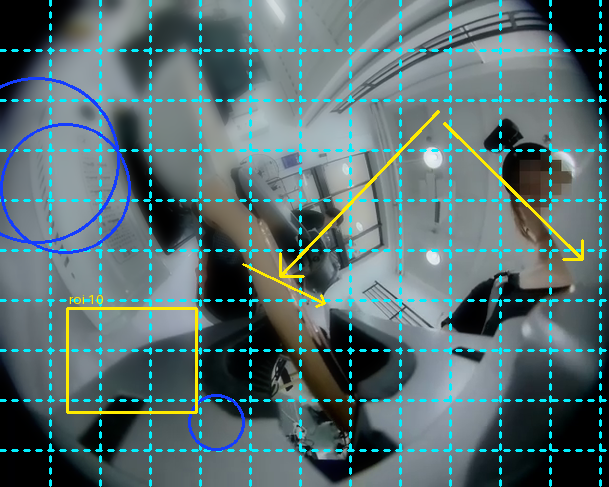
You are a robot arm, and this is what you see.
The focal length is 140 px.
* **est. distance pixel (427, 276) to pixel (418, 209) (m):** 2.64
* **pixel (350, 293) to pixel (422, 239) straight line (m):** 3.39
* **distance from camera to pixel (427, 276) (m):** 4.48
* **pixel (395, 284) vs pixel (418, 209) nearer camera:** pixel (418, 209)
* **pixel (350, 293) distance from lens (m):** 5.44
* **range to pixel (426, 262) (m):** 4.40
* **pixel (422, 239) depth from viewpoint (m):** 4.27
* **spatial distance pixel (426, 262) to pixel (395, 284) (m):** 1.52
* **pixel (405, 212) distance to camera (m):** 4.45
